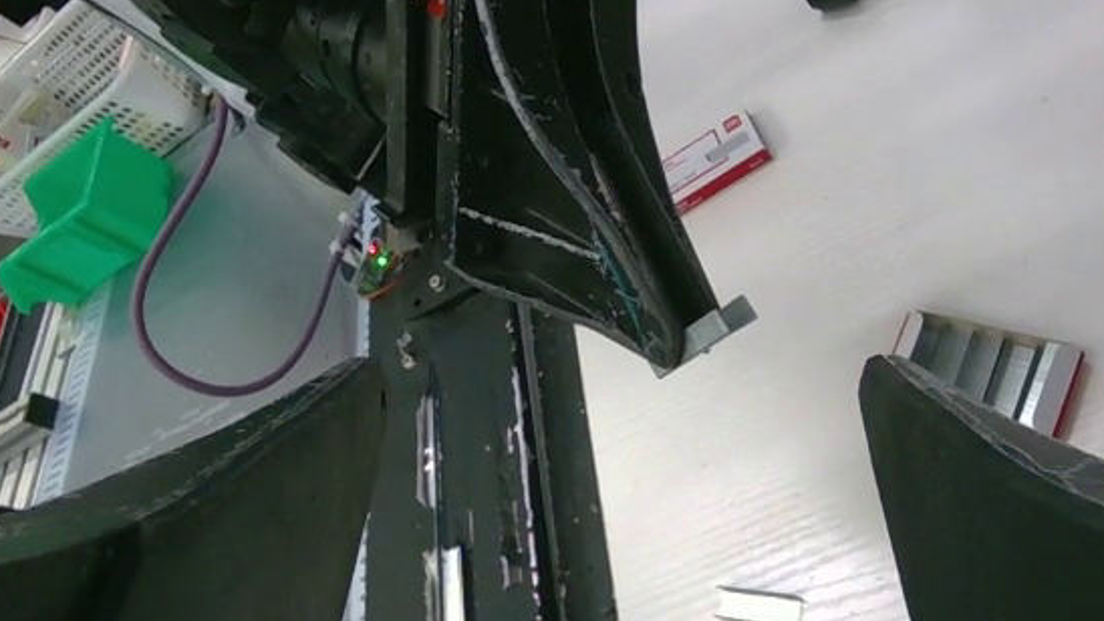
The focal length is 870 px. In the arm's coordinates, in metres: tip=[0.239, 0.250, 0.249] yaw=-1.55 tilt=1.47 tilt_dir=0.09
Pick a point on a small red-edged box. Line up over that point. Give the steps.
Small red-edged box: at (726, 154)
Where the gripper would land: (953, 614)
Error right in the picture ≈ -0.073 m
Error up in the picture ≈ 0.245 m
Picture right, in the arm's axes = (cos(yaw), sin(yaw)) = (cos(-1.55), sin(-1.55)) = (0.021, -1.000)
Picture up, in the arm's axes = (-sin(yaw), cos(yaw)) = (1.000, 0.021)
Move = error right × picture right + error up × picture up = -0.073 × (0.021, -1.000) + 0.245 × (1.000, 0.021) = (0.243, 0.078) m
Goal = tip + move = (0.239, 0.250) + (0.243, 0.078) = (0.482, 0.328) m
Length of the move = √(0.243² + 0.078²) = 0.255 m
Already lined up (within 0.02 m)? 0.255 ≥ 0.02, so no
